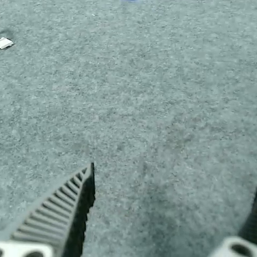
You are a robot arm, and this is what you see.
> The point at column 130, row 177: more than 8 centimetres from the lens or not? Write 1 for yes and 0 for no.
1
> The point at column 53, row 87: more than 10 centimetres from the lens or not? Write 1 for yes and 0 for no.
1
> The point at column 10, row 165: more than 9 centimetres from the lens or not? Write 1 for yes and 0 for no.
1
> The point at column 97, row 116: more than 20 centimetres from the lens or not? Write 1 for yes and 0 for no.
1
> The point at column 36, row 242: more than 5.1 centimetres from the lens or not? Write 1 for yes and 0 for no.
1
